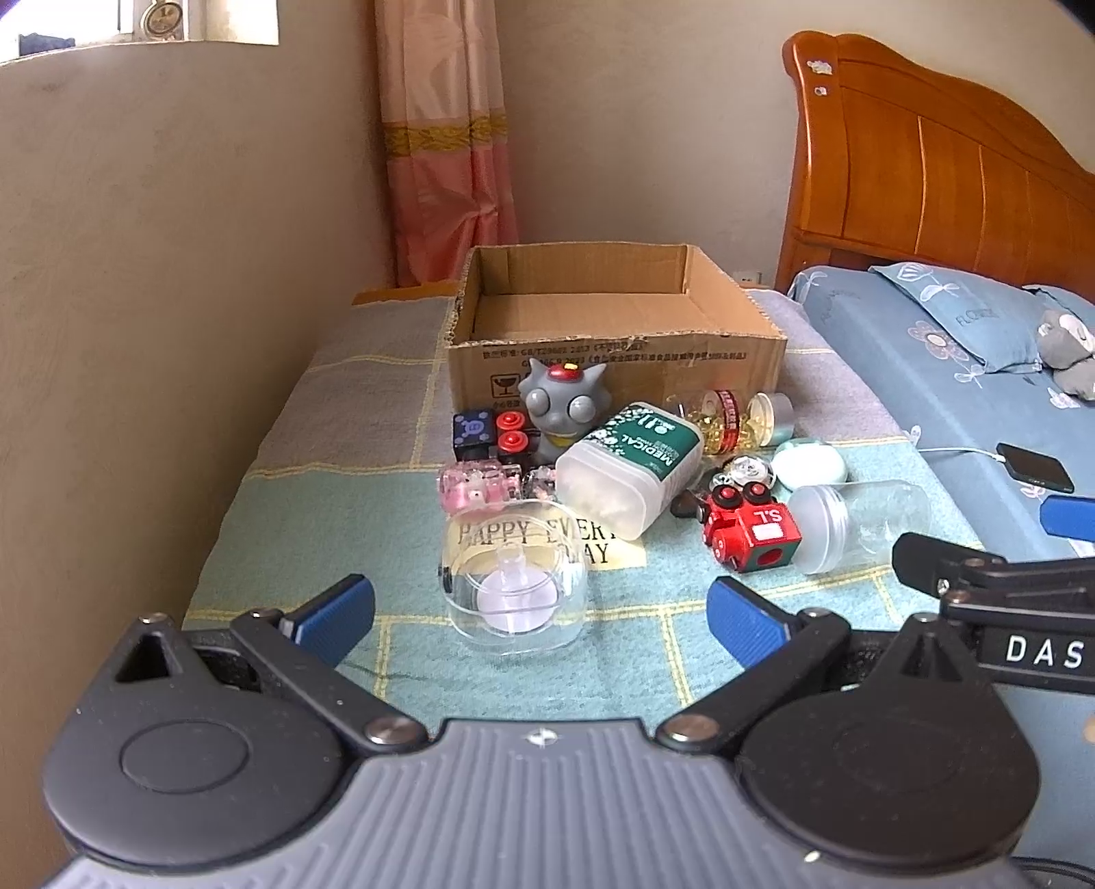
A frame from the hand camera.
> Picture-wise, does getting the pink toy to the cardboard box at (x=568, y=310) require moving it down or up?
a) up
b) down
a
> In terms of width, is the pink toy smaller than 4 centimetres?
a) No
b) Yes
b
> Would getting the cardboard box at (x=568, y=310) to the pink toy involve moving it closer to the camera or farther from the camera?
a) farther
b) closer
b
